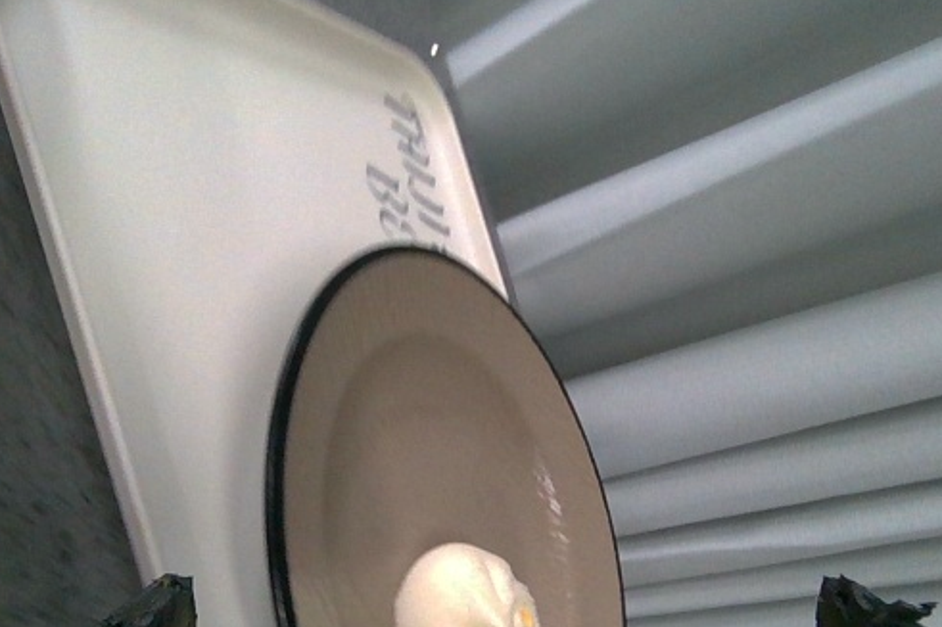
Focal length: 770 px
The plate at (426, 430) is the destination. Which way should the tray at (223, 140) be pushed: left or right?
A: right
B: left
A

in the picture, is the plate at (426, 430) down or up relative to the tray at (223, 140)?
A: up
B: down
B

